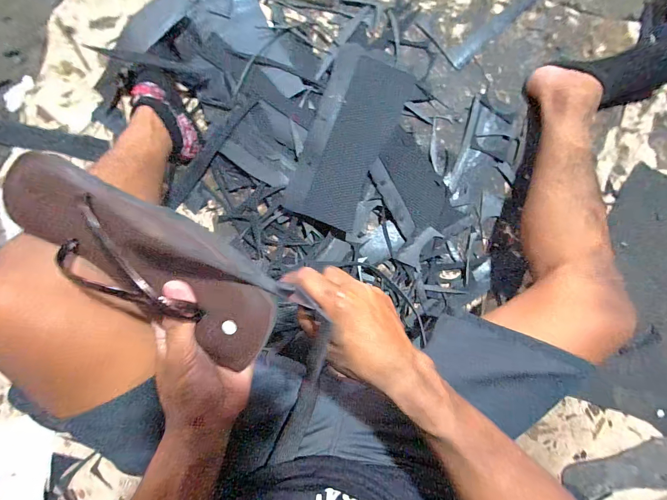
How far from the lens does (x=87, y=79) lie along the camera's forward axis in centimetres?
55.4

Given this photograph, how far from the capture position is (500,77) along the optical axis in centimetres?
55.7

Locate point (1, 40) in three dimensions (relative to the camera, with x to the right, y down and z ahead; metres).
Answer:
(-0.604, -0.382, 0.554)

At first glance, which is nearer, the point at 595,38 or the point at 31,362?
the point at 31,362

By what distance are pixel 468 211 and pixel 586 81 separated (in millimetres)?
257

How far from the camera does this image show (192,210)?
1.815 feet

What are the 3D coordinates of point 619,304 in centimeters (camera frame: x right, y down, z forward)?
(35.6, 6.8, 37.9)

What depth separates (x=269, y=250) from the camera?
1.809ft

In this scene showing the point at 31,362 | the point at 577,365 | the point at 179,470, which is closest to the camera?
the point at 31,362

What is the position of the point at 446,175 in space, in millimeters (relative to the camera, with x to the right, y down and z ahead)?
(207, -136, 556)

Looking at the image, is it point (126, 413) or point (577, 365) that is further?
point (577, 365)

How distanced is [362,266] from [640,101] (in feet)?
1.905

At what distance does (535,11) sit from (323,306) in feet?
2.214

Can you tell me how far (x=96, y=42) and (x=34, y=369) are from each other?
60.1cm

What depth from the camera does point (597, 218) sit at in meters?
0.428

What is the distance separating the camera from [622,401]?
544 millimetres

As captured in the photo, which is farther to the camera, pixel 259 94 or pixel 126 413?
pixel 259 94

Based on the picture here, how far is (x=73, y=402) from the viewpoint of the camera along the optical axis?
245 mm

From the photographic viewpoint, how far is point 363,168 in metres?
0.532

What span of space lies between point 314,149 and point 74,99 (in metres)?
0.450

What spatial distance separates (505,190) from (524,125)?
0.390 ft

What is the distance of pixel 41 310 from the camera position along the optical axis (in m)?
0.232

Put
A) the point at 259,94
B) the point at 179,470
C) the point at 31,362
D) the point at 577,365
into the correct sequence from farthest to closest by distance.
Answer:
the point at 259,94, the point at 577,365, the point at 179,470, the point at 31,362
